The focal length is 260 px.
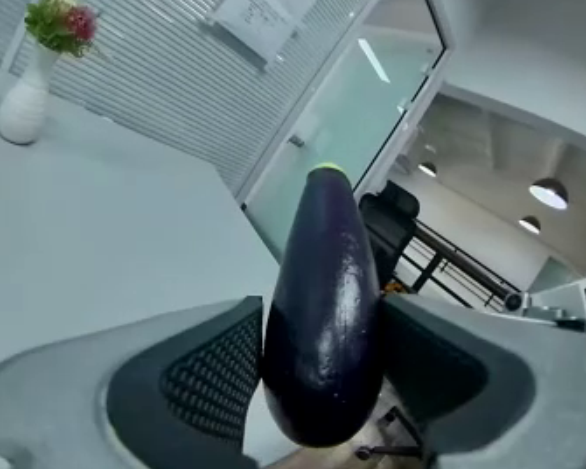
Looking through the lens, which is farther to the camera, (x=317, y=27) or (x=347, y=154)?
(x=347, y=154)

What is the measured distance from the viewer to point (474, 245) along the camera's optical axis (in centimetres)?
544.2

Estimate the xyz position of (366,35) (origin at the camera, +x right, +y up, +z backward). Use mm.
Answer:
(681, 1906, -2008)

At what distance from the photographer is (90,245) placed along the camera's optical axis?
395 millimetres

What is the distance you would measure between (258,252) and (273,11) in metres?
0.96

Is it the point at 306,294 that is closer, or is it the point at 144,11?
the point at 306,294

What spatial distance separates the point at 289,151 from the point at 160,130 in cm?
168.1

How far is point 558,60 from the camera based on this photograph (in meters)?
1.09

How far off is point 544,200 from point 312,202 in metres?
3.91

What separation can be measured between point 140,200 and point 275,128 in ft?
2.76

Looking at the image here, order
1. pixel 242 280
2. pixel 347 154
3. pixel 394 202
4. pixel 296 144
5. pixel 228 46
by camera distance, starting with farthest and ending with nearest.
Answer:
pixel 296 144
pixel 347 154
pixel 394 202
pixel 228 46
pixel 242 280

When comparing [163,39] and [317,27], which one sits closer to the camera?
[163,39]

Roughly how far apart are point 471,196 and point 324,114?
4.90m

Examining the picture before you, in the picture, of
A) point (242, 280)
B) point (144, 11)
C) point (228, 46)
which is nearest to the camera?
point (242, 280)

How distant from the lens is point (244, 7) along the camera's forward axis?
785 mm

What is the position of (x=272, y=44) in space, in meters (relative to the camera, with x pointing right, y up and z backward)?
(-0.114, 0.800, -0.943)

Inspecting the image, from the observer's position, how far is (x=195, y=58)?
2.788 feet

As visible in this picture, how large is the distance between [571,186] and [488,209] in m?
1.88

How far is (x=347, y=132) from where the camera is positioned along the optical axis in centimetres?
210.6

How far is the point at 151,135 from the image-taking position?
956 millimetres

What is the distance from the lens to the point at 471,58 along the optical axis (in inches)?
61.98

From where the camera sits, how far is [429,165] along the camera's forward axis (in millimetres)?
5902

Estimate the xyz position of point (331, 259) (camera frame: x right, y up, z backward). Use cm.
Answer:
(1.5, -1.0, -10.4)
